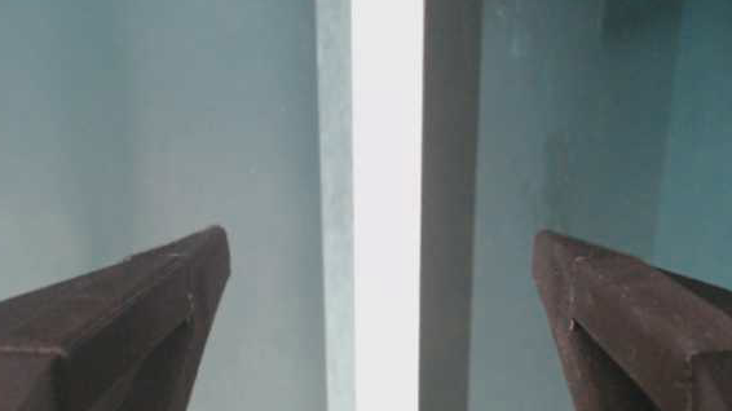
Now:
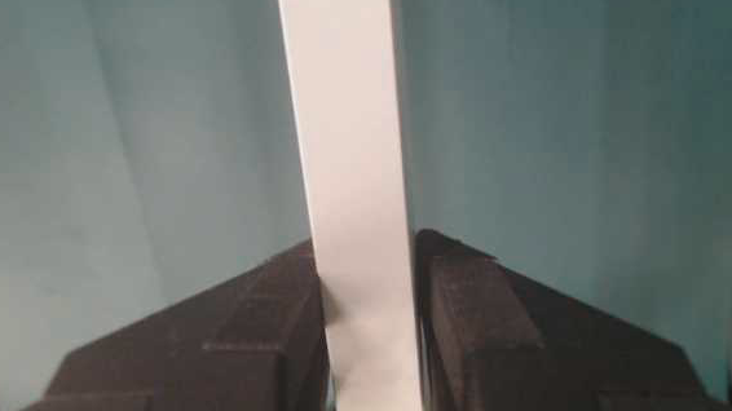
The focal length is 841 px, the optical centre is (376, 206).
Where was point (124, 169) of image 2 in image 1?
out of view
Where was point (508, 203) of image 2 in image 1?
out of view
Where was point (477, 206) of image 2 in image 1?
out of view
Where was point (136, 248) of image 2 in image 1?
out of view
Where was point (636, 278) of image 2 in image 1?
out of view
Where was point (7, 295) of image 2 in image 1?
out of view
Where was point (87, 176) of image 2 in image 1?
out of view
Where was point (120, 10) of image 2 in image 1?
out of view
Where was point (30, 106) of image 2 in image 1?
out of view
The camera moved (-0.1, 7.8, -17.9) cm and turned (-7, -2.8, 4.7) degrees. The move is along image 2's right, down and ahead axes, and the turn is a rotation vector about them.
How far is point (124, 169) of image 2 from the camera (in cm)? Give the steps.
Same point in image 1: out of view, so can't triangulate
Depth: about 46.4 cm
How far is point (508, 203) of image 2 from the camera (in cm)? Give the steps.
Same point in image 1: out of view, so can't triangulate
Depth: about 45.5 cm
